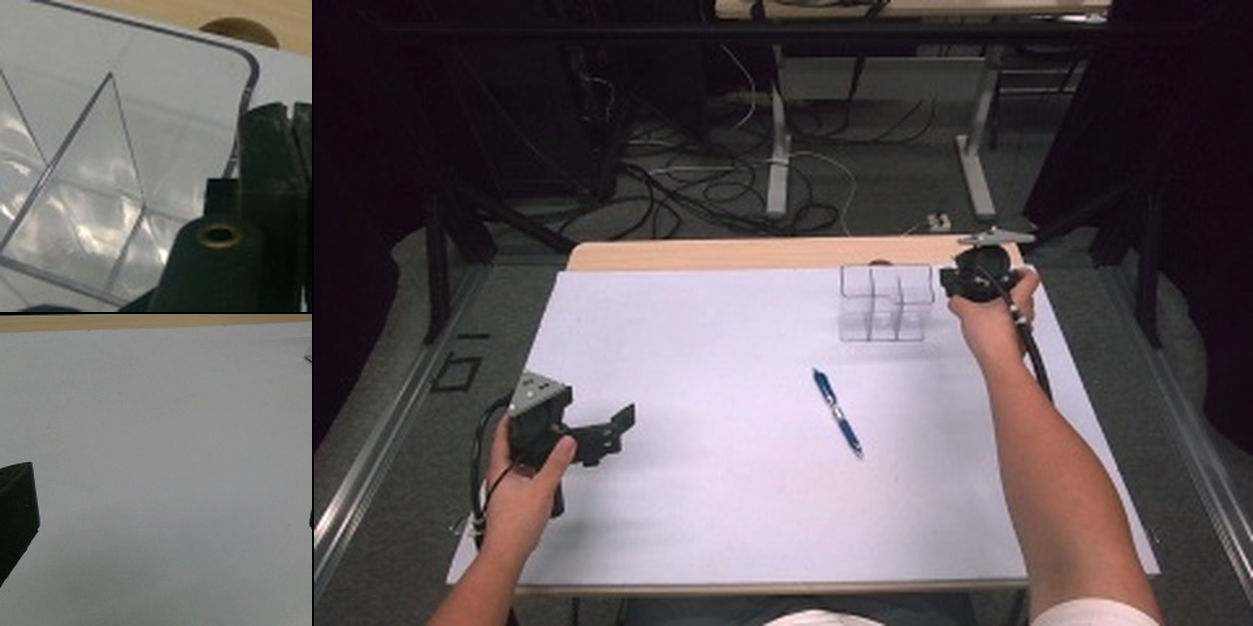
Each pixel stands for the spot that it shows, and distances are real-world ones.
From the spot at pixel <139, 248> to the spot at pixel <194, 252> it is 0.146 meters.
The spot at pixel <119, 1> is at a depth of 0.329 meters.
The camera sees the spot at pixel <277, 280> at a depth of 0.079 meters.
